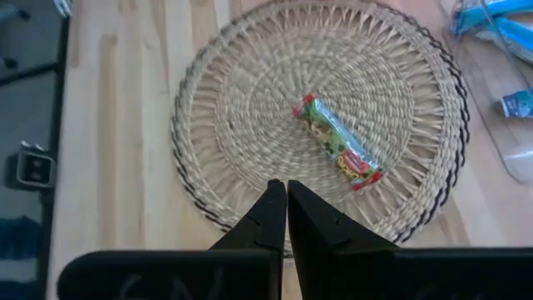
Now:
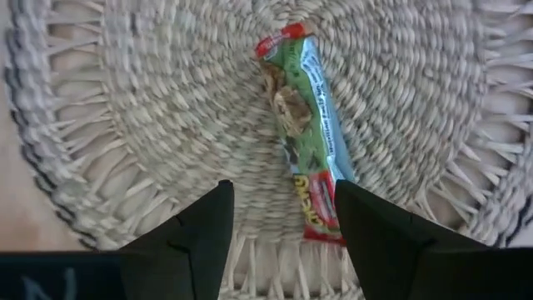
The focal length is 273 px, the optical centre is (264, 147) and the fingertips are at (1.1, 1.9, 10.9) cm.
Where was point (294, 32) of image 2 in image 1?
[308, 98]
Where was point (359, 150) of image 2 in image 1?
[362, 139]
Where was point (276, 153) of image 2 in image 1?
[323, 156]
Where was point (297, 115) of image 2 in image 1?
[324, 131]
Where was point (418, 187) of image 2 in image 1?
[401, 145]
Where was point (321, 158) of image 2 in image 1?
[343, 144]
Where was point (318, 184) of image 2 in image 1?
[348, 156]
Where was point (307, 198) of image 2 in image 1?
[345, 166]
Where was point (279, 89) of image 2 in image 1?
[312, 123]
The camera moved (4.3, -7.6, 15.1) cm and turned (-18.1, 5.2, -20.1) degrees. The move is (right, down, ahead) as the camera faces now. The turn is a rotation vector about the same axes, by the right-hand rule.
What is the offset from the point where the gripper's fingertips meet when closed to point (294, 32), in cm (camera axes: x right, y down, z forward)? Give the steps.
In image 1: (308, 98)
Lens distortion: small
With the camera's turn undone = (308, 98) rotated by (18.1, -5.2, 20.1) degrees = (318, 20)
Disparity in x = 318 − 294 = 24 px
Pixels from centre = 318 − 264 = 54 px
Depth = (focal length × move right − pixels from centre × move ahead) ÷ disparity = (273 × 4.3 − 54 × 15.1) ÷ 24 = (1173.9 − 815.4) ÷ 24 = 358.5 ÷ 24 = 14.9 cm
Right of the camera = (x − centre x) × depth ÷ focal length = (294 − 264) × 14.9 ÷ 273 = 1.6 cm
Down from the camera = (y − centre y) × depth ÷ focal length = (32 − 147) × 14.9 ÷ 273 = -6.3 cm
From the fingertips = (right, down, depth) − fingertips = (1.6, -6.3, 14.9) − (1.1, 1.9, 10.9) = (0.5, -8.2, 4.0) cm
Between the fingers? no
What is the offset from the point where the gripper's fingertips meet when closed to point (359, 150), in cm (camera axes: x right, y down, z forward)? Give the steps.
In image 1: (362, 139)
Lens distortion: small
With the camera's turn undone = (362, 139) rotated by (18.1, -5.2, 20.1) degrees = (350, 84)
Disparity in y = 84 − 150 = -66 px
Pixels from centre = 84 − 147 = -63 px
Depth = (focal length × move down − pixels from centre × move ahead) ÷ disparity = (273 × (-7.6) − (-63) × 15.1) ÷ (-66) = (-2074.8 − (-951.3)) ÷ (-66) = -1123.5 ÷ (-66) = 17.0 cm
Right of the camera = (x − centre x) × depth ÷ focal length = (359 − 264) × 17.0 ÷ 273 = 5.9 cm
Down from the camera = (y − centre y) × depth ÷ focal length = (150 − 147) × 17.0 ÷ 273 = 0.2 cm
From the fingertips = (right, down, depth) − fingertips = (5.9, 0.2, 17.0) − (1.1, 1.9, 10.9) = (4.8, -1.7, 6.1) cm
Between the fingers? no
